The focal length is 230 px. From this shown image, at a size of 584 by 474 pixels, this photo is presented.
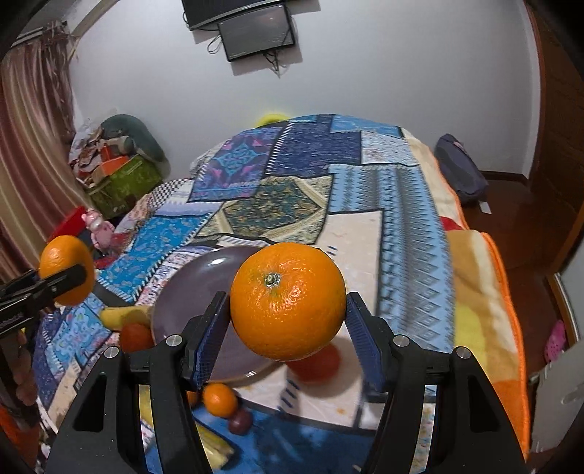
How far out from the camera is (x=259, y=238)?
1.147 ft

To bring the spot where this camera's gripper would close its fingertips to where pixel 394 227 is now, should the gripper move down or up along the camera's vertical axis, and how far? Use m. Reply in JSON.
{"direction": "up", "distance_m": 0.056}

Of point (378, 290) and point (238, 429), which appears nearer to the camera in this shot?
point (238, 429)

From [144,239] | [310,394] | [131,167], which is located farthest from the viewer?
[131,167]

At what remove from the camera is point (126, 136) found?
3.839 ft

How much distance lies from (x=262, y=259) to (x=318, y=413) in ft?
0.504

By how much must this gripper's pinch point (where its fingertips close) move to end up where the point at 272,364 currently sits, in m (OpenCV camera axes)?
(-0.014, 0.086, 0.073)

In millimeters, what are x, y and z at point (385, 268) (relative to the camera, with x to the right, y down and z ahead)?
(112, 30, 234)

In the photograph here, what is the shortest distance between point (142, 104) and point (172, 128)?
1.115 ft

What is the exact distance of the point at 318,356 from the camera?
16.9cm

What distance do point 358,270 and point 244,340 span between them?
0.185 meters

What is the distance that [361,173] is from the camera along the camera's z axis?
407 millimetres

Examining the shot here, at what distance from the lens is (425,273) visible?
0.670 feet

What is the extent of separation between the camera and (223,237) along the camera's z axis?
0.362m

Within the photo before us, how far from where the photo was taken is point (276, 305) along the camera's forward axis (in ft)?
0.310

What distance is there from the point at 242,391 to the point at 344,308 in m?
0.155

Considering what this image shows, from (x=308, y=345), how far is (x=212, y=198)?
0.474 m

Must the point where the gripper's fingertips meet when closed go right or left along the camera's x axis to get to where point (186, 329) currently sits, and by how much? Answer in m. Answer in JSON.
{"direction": "left", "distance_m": 0.042}

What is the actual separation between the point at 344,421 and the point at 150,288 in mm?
320

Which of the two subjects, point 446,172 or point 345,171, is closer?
point 345,171

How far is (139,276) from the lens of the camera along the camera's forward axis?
1.086 feet

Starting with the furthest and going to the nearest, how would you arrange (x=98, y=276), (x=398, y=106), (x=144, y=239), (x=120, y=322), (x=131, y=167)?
(x=131, y=167) > (x=398, y=106) > (x=144, y=239) > (x=98, y=276) > (x=120, y=322)

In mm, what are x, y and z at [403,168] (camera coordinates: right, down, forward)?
(230, -143, 381)

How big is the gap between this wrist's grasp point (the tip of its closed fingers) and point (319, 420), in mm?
123

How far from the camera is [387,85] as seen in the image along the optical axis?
3.208 ft

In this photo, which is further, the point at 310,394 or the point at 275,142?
the point at 275,142

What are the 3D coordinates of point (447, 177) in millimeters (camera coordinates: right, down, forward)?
(1017, -404, 1105)
